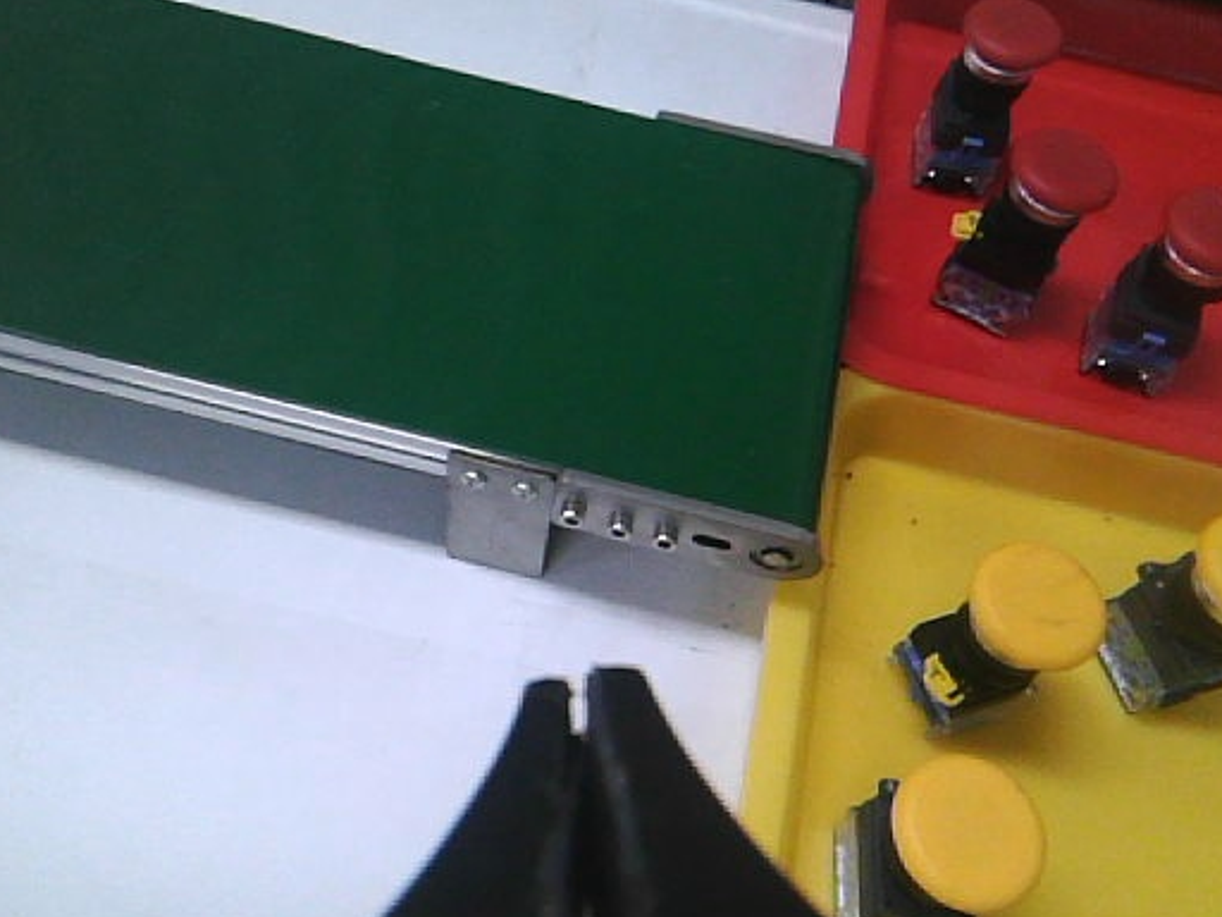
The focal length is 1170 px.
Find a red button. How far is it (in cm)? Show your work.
Location: (1008, 29)
Edge pixels: (963, 24), (1061, 44)
Apparent span = √((1061 − 963)² + (44 − 24)²) = 100 px
Actual span ≈ 3.7 cm
Depth = focal length × actual span / apparent span = 1170 × 3.7 / 100 = 43.3 cm
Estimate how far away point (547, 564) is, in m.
0.404
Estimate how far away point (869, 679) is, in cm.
38.9
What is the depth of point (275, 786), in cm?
35.5
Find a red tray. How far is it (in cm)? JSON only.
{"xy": [1199, 91], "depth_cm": 55.6}
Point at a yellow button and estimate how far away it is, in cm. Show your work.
Location: (967, 829)
Edge pixels: (917, 882), (1015, 784)
Apparent span = √((1015 − 917)² + (882 − 784)²) = 139 px
Actual span ≈ 3.6 cm
Depth = focal length × actual span / apparent span = 1170 × 3.6 / 139 = 30.3 cm
